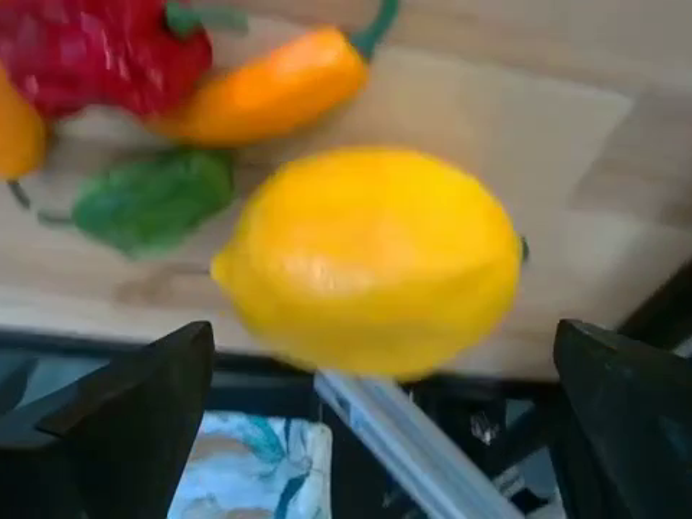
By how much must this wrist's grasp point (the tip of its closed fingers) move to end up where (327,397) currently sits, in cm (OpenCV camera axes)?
(-1.9, 4.0, 9.2)

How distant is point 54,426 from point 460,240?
0.242 feet

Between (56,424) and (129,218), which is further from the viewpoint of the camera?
(129,218)

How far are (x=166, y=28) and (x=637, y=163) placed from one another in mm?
115

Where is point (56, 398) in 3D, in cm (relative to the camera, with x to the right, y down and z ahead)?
(-4.3, 2.1, 6.9)

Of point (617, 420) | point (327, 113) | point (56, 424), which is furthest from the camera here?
point (327, 113)

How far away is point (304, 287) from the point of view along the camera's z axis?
0.10 meters

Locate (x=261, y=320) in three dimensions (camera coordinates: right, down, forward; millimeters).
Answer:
(-19, 14, 107)

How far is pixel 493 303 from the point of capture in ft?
0.34

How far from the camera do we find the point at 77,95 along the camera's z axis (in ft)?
0.27

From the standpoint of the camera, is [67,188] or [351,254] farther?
[67,188]

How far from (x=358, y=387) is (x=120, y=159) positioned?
4.83 inches

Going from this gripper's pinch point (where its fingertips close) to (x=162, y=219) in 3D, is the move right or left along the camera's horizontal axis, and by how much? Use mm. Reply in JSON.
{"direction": "left", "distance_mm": 56}

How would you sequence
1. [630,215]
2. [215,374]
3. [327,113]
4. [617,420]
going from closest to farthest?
[617,420]
[327,113]
[630,215]
[215,374]

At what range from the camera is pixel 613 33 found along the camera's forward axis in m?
0.10

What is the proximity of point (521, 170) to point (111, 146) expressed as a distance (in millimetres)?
103

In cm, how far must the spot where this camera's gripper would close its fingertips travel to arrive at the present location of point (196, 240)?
6.8

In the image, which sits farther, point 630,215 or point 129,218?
point 630,215

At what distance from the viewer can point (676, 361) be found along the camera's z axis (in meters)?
0.08

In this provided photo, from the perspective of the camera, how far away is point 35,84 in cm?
8.2

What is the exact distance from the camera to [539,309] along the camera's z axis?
0.553ft

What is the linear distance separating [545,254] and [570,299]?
29 millimetres

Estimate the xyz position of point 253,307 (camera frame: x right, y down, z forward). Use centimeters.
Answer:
(-2.1, 1.1, 10.5)

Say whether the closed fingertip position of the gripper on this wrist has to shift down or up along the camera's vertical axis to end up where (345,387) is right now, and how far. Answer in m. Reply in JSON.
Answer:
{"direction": "down", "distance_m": 0.033}

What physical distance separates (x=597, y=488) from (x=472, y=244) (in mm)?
138

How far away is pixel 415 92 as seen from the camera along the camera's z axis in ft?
0.34

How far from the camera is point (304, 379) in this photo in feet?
0.66
